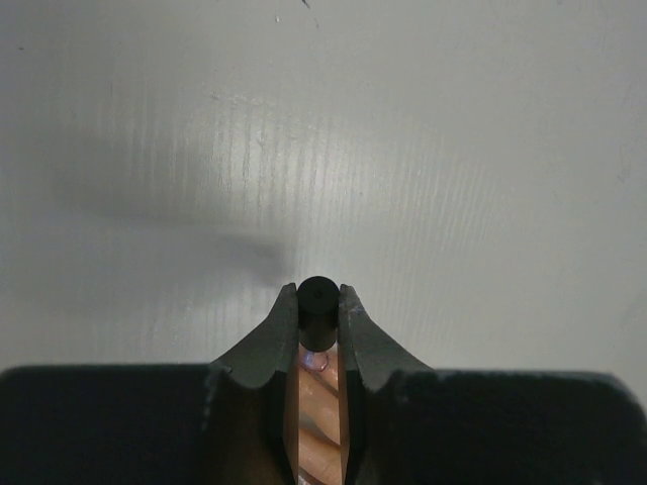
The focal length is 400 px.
[request] Of the point at (x=435, y=465) and the point at (x=588, y=351), which sits deeper in the scene?
[reply] The point at (x=588, y=351)
[request] Let me know the depth of the point at (x=137, y=63). Use centimetres.
[reply] 13.4 centimeters
[request] Does the camera see the point at (x=122, y=103) from a shorter distance than the point at (x=291, y=99)? Write 1 for yes and 0 for no.
[reply] 1
[request] does the camera sit more than 50 centimeters from the point at (x=401, y=311)
Write 1 for yes and 0 for no.
[reply] 0
[request] Give the depth of the point at (x=35, y=186) relative to the camera. Use centimetres.
[reply] 13.3 centimeters
